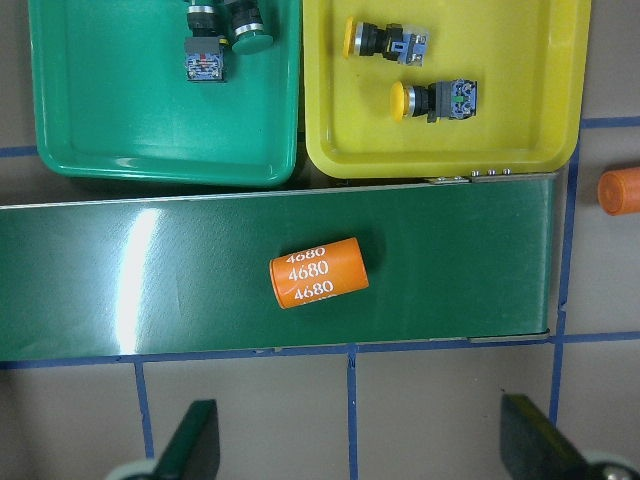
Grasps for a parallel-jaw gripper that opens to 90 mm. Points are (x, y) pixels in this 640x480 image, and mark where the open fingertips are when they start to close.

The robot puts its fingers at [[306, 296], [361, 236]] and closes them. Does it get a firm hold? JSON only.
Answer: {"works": false, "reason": "finger_hits_object"}

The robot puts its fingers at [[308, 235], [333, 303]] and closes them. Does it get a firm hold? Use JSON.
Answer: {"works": true}

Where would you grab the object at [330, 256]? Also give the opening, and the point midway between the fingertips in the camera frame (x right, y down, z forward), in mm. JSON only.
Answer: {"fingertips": [[308, 236], [327, 303]], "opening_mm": 67, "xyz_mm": [-4, 28, 431]}

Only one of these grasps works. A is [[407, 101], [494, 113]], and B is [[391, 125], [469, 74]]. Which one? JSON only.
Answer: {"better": "B", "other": "finger_hits_object"}

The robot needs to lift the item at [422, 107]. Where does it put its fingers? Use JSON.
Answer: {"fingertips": [[429, 72], [429, 133]]}

